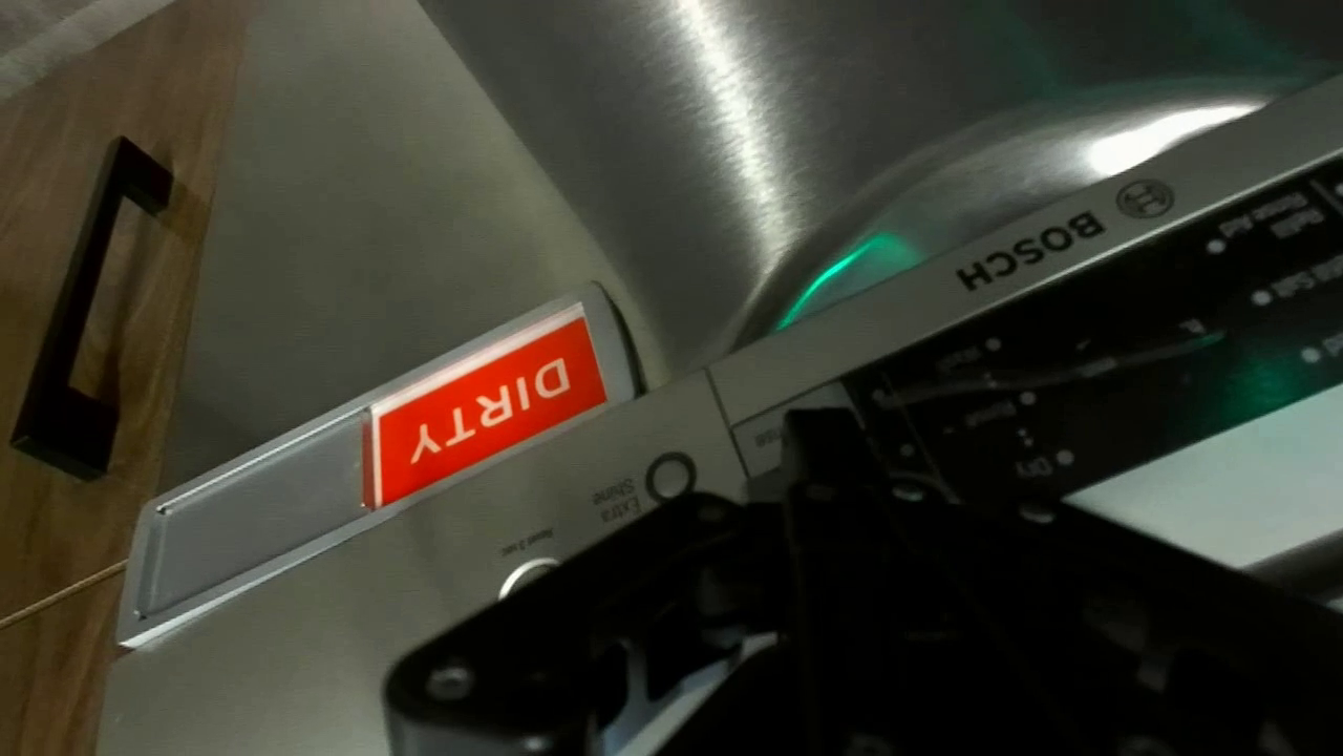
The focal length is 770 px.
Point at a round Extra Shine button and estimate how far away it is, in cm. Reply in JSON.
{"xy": [669, 476], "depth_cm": 18.9}
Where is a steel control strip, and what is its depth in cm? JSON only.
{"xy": [922, 303], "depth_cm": 18.7}
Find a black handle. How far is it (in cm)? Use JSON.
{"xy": [80, 303], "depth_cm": 35.5}
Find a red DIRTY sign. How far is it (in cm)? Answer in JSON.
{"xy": [488, 405], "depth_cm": 23.2}
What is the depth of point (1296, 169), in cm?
17.3
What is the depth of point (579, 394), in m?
0.22
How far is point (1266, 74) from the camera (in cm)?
20.7
